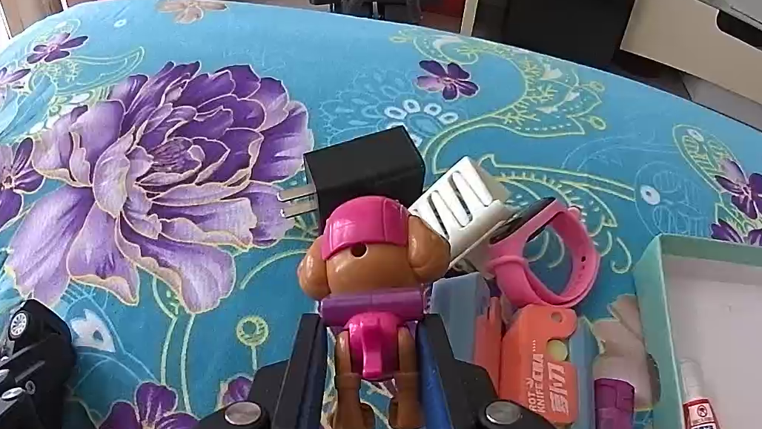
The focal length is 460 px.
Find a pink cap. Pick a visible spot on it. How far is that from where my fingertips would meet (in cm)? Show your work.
Where the fingertips would meet: at (369, 336), depth ≈ 12.9 cm
Pink cap: at (365, 218), depth ≈ 14.1 cm
Forward = object depth - fingertip depth = 14.1 - 12.9 = 1.2 cm
Right of the fingertips ≈ -0.1 cm
Down from the fingertips ≈ -3.4 cm
Distance = sqrt(forward^2 + right^2 + down^2) = sqrt(1.2^2 + (-0.1)^2 + (-3.4)^2) = 3.6 cm
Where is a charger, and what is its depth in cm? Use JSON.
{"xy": [382, 165], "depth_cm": 20.1}
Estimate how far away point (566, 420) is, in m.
0.137
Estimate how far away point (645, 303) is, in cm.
18.6
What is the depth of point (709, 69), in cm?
100.0
